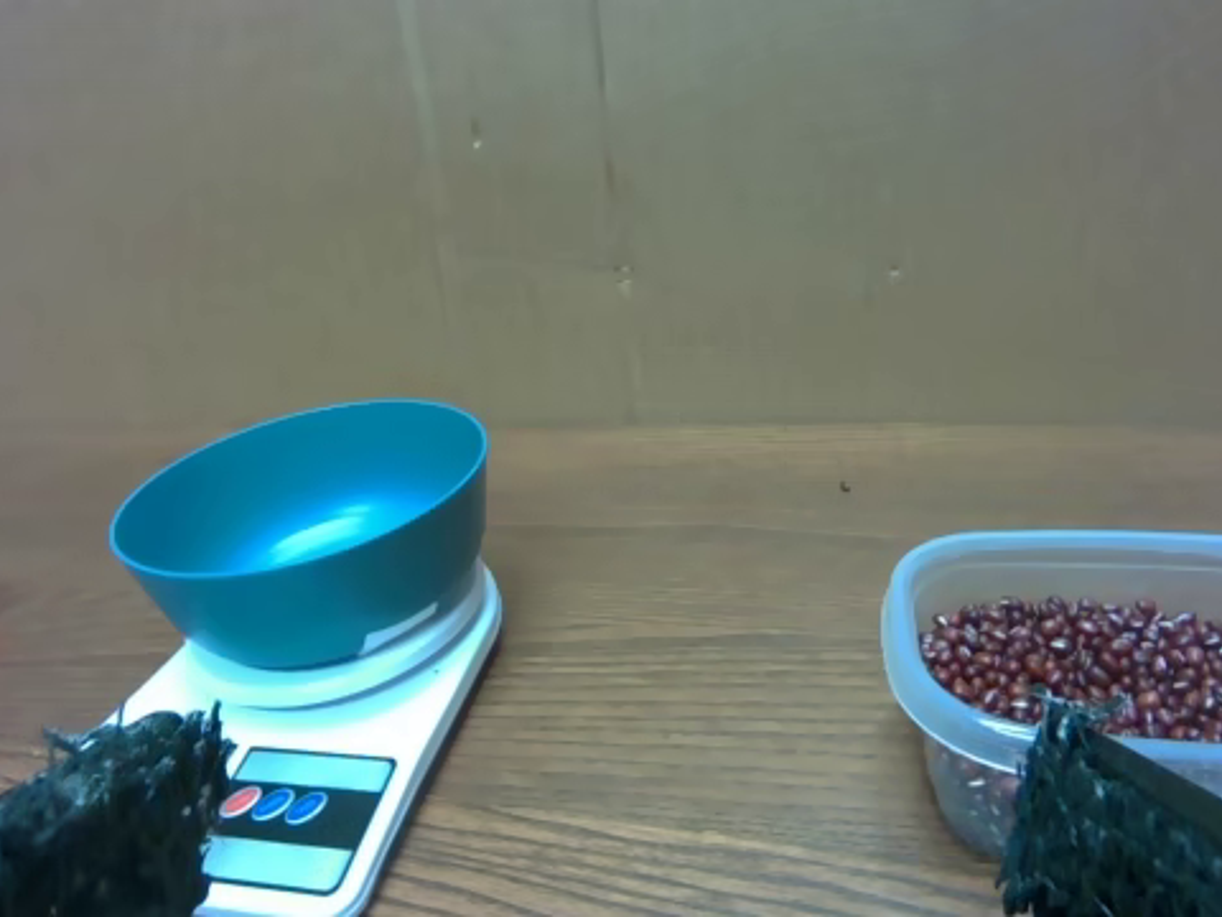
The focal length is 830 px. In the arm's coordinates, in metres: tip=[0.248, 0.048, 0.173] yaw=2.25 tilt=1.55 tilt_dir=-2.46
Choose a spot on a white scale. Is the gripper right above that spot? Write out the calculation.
White scale: at (342, 727)
Spot straight below the gripper: below the picture
Error right in the picture ≈ -0.136 m
Error up in the picture ≈ 0.187 m
Picture right, in the arm's axes = (cos(yaw), sin(yaw)) = (cos(2.25), sin(2.25)) = (-0.628, 0.778)
Picture up, in the arm's axes = (-sin(yaw), cos(yaw)) = (-0.778, -0.628)
Move = error right × picture right + error up × picture up = -0.136 × (-0.628, 0.778) + 0.187 × (-0.778, -0.628) = (-0.060, -0.223) m
Target = tip + move = (0.248, 0.048) + (-0.060, -0.223) = (0.188, -0.175) m
Length of the move = √((-0.060)² + (-0.223)²) = 0.231 m
Lined up (within 0.02 m)? 0.231 ≥ 0.02, so no
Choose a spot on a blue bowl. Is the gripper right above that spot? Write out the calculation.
Blue bowl: at (296, 536)
Spot straight below the gripper: below the picture
Error right in the picture ≈ -0.193 m
Error up in the picture ≈ 0.306 m
Picture right, in the arm's axes = (cos(yaw), sin(yaw)) = (cos(2.25), sin(2.25)) = (-0.628, 0.778)
Picture up, in the arm's axes = (-sin(yaw), cos(yaw)) = (-0.778, -0.628)
Move = error right × picture right + error up × picture up = -0.193 × (-0.628, 0.778) + 0.306 × (-0.778, -0.628) = (-0.117, -0.342) m
Target = tip + move = (0.248, 0.048) + (-0.117, -0.342) = (0.131, -0.294) m
Length of the move = √((-0.117)² + (-0.342)²) = 0.361 m
Lined up (within 0.02 m)? 0.361 ≥ 0.02, so no
